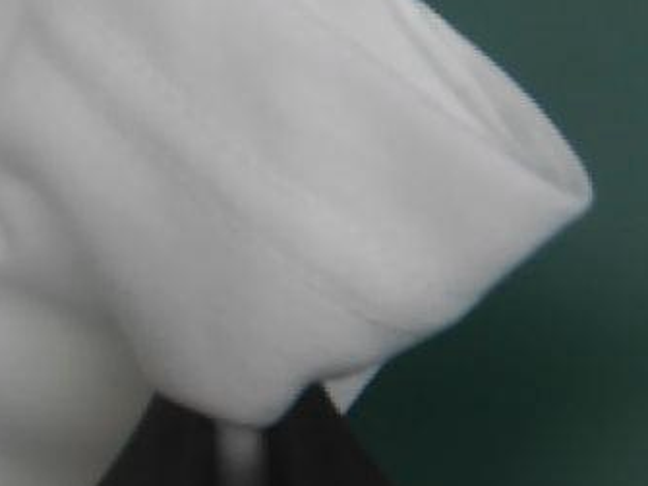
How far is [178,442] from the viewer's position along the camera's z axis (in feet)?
0.321

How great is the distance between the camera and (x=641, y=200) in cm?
16.6

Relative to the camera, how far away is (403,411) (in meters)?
0.173

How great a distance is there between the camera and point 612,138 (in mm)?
165

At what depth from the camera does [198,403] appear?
107 millimetres

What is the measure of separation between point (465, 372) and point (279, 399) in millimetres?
70

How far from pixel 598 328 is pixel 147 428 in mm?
94

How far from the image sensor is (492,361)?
0.171 metres

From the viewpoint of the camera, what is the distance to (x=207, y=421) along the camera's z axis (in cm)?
10.4

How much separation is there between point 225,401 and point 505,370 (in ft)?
0.252

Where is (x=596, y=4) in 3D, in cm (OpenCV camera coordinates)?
(4.5, -3.9, 16.2)

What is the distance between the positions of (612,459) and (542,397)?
0.015 meters

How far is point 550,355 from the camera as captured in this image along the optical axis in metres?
0.170

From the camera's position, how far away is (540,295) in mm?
169

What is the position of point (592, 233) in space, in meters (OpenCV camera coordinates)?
(0.045, -0.002, 0.167)

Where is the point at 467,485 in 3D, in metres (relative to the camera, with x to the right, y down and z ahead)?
(0.025, 0.042, 0.174)
